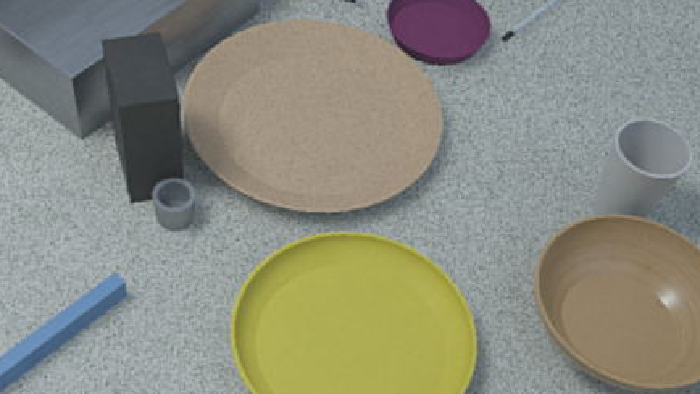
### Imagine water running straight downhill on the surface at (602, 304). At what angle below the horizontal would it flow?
around 0 degrees

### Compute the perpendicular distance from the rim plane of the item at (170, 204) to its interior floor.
around 2.5 centimeters

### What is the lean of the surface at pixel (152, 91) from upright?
around 89 degrees

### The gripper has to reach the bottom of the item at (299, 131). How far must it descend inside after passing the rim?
around 1.9 centimeters

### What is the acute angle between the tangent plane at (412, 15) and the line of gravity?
around 89 degrees

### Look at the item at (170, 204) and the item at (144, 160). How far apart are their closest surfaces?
around 0.5 centimeters

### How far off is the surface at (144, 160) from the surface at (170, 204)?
around 5.3 centimeters

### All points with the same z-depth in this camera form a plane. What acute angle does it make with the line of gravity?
around 51 degrees

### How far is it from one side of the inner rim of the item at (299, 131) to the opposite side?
around 24.6 centimeters

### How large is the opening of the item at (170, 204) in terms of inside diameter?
around 2.9 centimeters

